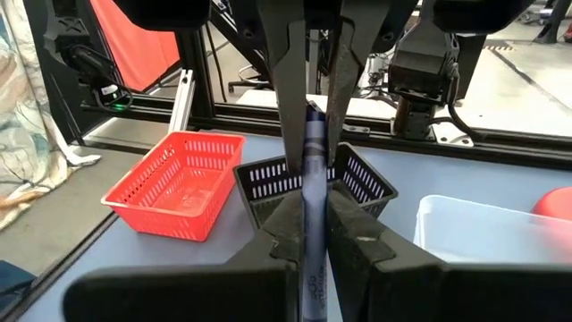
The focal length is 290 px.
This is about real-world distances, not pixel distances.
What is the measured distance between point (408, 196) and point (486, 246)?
0.11m

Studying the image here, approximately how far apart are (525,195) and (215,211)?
398 millimetres

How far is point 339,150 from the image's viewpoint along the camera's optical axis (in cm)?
39.4

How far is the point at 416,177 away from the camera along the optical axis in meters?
0.41

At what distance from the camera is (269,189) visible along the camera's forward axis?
1.219ft

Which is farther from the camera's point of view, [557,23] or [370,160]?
[557,23]

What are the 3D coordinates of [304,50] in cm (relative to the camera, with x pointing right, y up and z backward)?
(0.8, 4.0, -10.5)

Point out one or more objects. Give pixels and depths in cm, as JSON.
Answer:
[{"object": "black basket", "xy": [264, 182], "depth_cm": 36.6}, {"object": "pale blue-grey crayon", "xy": [312, 170], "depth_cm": 10.3}]

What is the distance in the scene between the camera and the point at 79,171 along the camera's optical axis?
6.115 ft

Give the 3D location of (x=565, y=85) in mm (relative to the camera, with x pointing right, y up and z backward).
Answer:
(2401, 636, -2454)

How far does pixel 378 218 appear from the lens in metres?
0.35

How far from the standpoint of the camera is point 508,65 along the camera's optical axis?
2.97 meters

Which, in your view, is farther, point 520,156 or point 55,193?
point 55,193

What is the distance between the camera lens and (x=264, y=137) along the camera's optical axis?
0.51 m

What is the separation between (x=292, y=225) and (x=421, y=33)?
0.40 metres

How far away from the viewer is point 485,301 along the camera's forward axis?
35 millimetres

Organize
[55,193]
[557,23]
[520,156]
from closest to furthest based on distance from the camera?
[520,156]
[55,193]
[557,23]

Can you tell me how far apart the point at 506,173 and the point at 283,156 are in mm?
327
